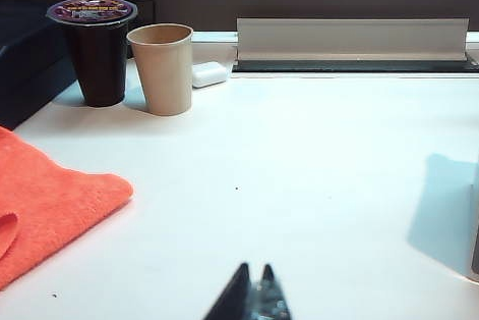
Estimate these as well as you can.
| TCP lateral offset to the orange cloth at <30, 206> | left by 0.22 metres |
| TCP to the orange cloth at <30, 206> along tool axis | 0.23 metres |
